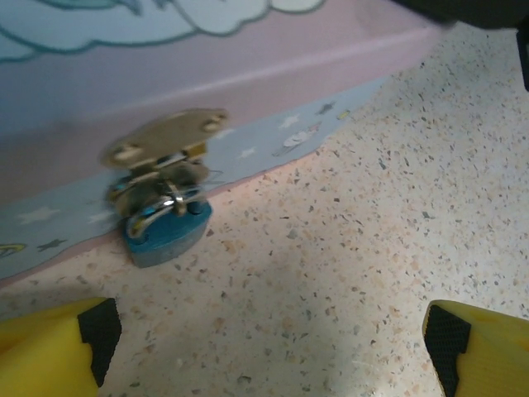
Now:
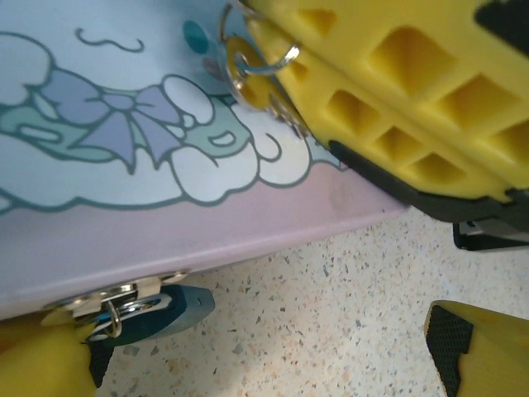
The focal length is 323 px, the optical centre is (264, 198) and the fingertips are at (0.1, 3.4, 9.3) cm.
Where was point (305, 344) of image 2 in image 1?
[365, 232]
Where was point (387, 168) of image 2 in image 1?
out of view
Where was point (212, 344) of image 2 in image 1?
[265, 229]
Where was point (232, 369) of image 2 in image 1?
[289, 252]
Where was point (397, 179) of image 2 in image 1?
out of view
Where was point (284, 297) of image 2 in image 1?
[337, 188]
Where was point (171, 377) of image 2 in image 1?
[228, 255]
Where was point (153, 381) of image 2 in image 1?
[211, 258]
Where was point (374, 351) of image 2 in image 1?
[447, 243]
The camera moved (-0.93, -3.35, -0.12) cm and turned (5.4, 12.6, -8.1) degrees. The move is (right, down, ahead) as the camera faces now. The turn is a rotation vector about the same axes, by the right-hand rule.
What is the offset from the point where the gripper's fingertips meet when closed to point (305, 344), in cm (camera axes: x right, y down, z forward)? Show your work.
In image 1: (365, 232)
Lens distortion: small
Without the rotation = (365, 232) rotated by (-5.4, -12.6, 8.1) degrees = (284, 270)
Parallax in y = 270 - 344 = -74 px
Pixels from centre = 270 - 198 = 72 px
Depth = (focal length * move down - pixels from centre * move ahead) / parallax = (323 * (-3.35) - 72 * (-0.12)) / (-74) = (-1082.05 - (-8.64)) / (-74) = -1073.41 / (-74) = 14.5 cm
Right of the camera = (x - centre x) * depth / focal length = (305 - 264) * 14.5 / 323 = 1.8 cm
Down from the camera = (y - centre y) * depth / focal length = (344 - 198) * 14.5 / 323 = 6.6 cm
Offset = (right, down, depth) - fingertips = (1.8, 6.6, 14.5) - (0.1, 3.4, 9.3) = (1.7, 3.2, 5.2) cm
Is that point where the fingertips would close? no
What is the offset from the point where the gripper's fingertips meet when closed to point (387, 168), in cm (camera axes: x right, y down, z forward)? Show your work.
In image 1: out of view, so can't triangulate
Depth by eye ~ 7.3 cm
Right of the camera = (x - centre x) * depth / focal length = (387 - 264) * 7.3 / 323 = 2.8 cm
Down from the camera = (y - centre y) * depth / focal length = (168 - 198) * 7.3 / 323 = -0.7 cm
Offset = (right, down, depth) - fingertips = (2.8, -0.7, 7.3) - (0.1, 3.4, 9.3) = (2.7, -4.1, -2.0) cm
Is that point where the fingertips would close? no
